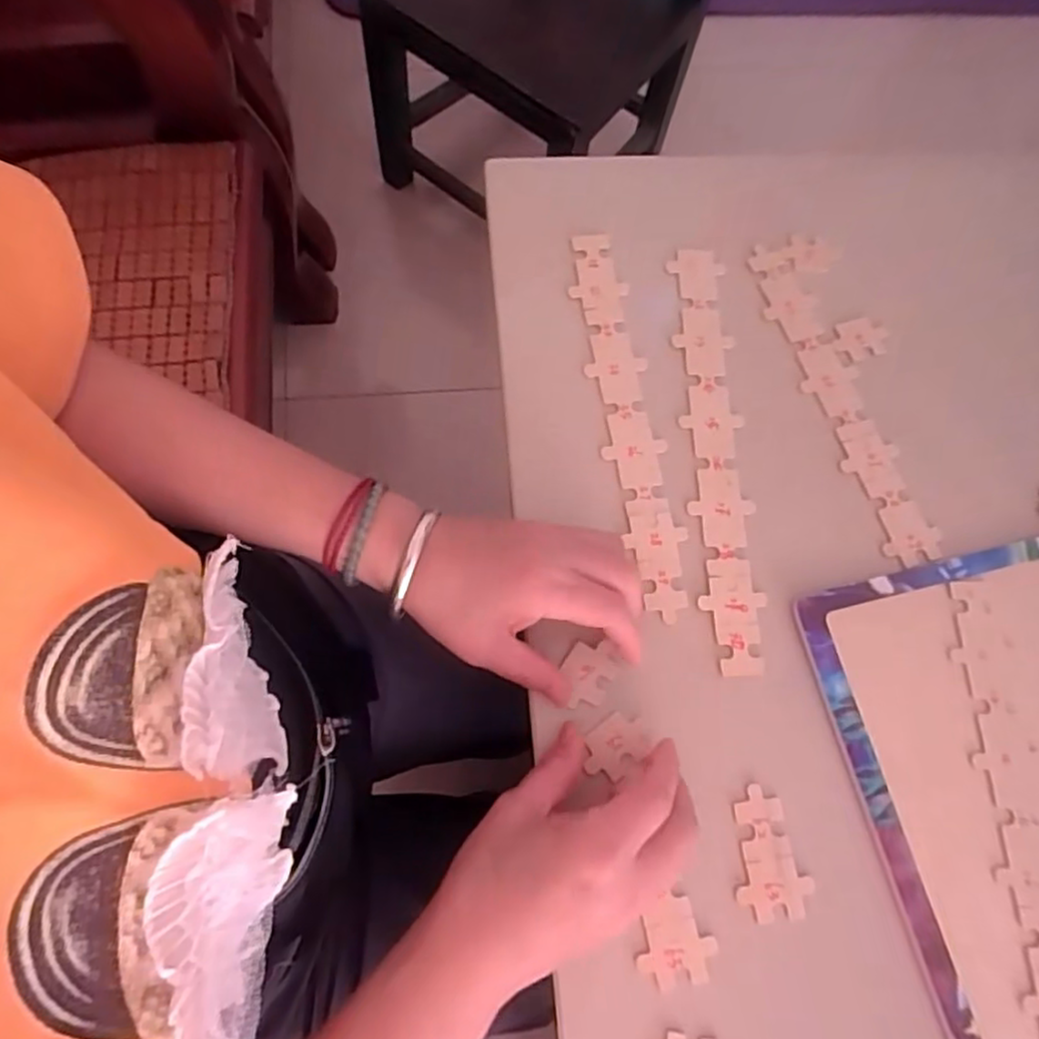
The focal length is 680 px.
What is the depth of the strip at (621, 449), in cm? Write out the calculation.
Opposite edges: (585, 234), (674, 622)
Real span ≈ 23.8 cm
Apparent span = √((674 - 585)² + (622 - 234)²) = 398 px
Depth = focal length × real span / apparent span = 680 × 23.8 / 398 = 40.7 cm
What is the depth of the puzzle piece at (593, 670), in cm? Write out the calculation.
Opposite edges: (598, 642), (598, 706)
Real span ≈ 3.3 cm
Apparent span = 706 - 642 = 64 px
Depth = focal length × real span / apparent span = 680 × 3.3 / 64 = 35.1 cm
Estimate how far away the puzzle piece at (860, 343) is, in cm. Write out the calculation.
Opposite edges: (835, 340), (886, 340)
Real span ≈ 3.2 cm
Apparent span = 886 - 835 = 51 px
Depth = focal length × real span / apparent span = 680 × 3.2 / 51 = 42.7 cm
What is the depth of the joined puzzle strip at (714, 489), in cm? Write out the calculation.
Opposite edges: (693, 249), (741, 676)
Real span ≈ 25.4 cm
Apparent span = √((741 - 693)² + (676 - 249)²) = 430 px
Depth = focal length × real span / apparent span = 680 × 25.4 / 430 = 40.2 cm
